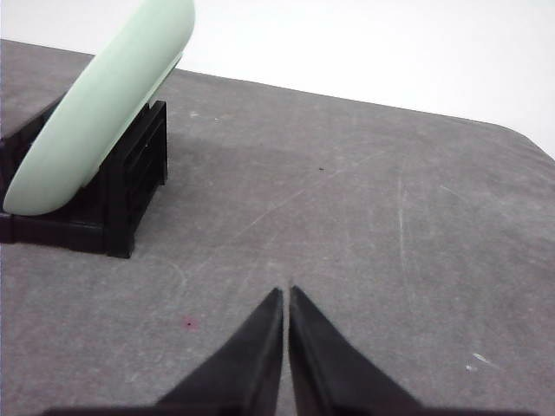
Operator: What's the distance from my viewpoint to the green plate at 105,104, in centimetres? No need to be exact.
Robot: Around 21 cm.
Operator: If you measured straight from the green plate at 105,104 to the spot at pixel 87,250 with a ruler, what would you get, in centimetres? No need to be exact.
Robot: About 13 cm, straight-line.
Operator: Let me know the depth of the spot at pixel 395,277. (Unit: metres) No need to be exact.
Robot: Depth: 0.32 m.
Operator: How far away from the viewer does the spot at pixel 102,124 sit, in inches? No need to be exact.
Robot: The depth is 8 in.
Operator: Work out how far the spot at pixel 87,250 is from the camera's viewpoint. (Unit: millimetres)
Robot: Around 284 mm.
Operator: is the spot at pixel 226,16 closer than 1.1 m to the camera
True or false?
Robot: True
